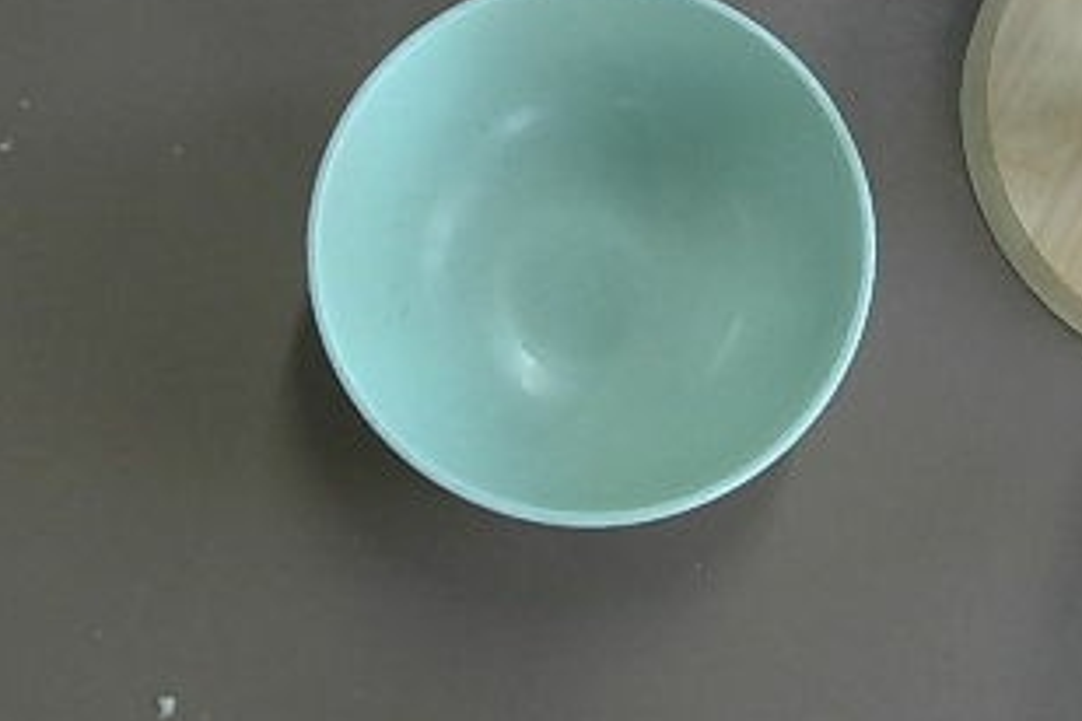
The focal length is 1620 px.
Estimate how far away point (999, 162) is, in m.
0.436
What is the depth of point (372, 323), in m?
0.393
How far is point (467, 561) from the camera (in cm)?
42.5
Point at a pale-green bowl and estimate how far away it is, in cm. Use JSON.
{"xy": [597, 253], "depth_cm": 42.9}
